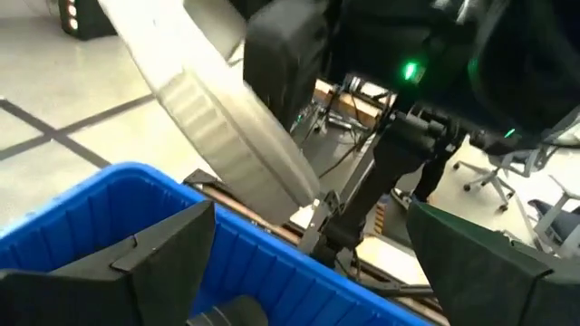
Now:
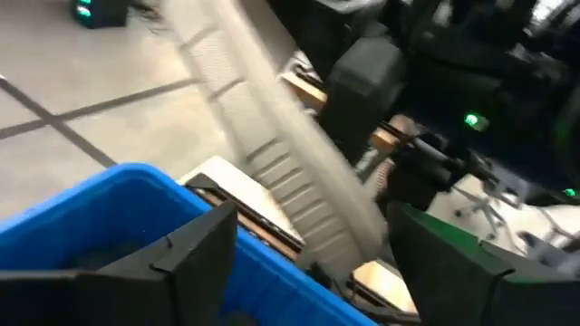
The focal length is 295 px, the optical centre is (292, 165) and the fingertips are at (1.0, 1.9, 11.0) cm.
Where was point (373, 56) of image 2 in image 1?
[286, 14]
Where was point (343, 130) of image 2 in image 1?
[265, 86]
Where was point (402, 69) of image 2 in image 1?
[322, 25]
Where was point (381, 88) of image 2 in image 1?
[293, 42]
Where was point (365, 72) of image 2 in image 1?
[277, 29]
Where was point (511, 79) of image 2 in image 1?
[437, 27]
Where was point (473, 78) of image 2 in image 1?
[405, 30]
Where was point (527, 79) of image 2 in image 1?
[451, 26]
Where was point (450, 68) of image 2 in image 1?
[383, 22]
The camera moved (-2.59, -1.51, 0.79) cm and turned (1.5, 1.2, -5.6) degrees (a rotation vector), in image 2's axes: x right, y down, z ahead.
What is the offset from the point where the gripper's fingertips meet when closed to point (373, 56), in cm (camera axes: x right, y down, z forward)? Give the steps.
Match in image 1: (286, 14)
Lens distortion: small
Without the rotation = (286, 14) rotated by (-1.5, -1.2, 5.6) degrees = (294, 23)
Shift in x = 294 − 373 = -79 px
Pixels from centre = 294 − 292 = 2 px
Depth = (focal length × move right − pixels from centre × move ahead) / shift = (295 × (-2.59) − 2 × 0.79) / (-79) = (-764.05 − 1.58) / (-79) = -765.63 / (-79) = 9.7 cm
Right of the camera = (x − centre x) × depth / focal length = (373 − 292) × 9.7 / 295 = 2.7 cm
Down from the camera = (y − centre y) × depth / focal length = (56 − 165) × 9.7 / 295 = -3.6 cm
Offset = (right, down, depth) − fingertips = (2.7, -3.6, 9.7) − (1.0, 1.9, 11.0) = (1.7, -5.5, -1.3) cm
Between the fingers? no
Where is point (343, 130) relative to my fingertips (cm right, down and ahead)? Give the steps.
Match in image 1: (265, 86)
Lens distortion: small
Without the rotation = (265, 86) rotated by (-1.5, -1.2, 5.6) degrees = (266, 92)
Shift in x = 266 − 343 = -77 px
Pixels from centre = 266 − 292 = -26 px
Depth = (focal length × move right − pixels from centre × move ahead) / shift = (295 × (-2.59) − (-26) × 0.79) / (-77) = (-764.05 − (-20.54)) / (-77) = -743.51 / (-77) = 9.7 cm
Right of the camera = (x − centre x) × depth / focal length = (343 − 292) × 9.7 / 295 = 1.7 cm
Down from the camera = (y − centre y) × depth / focal length = (130 − 165) × 9.7 / 295 = -1.2 cm
Offset = (right, down, depth) − fingertips = (1.7, -1.2, 9.7) − (1.0, 1.9, 11.0) = (0.7, -3.1, -1.3) cm
Between the fingers? no
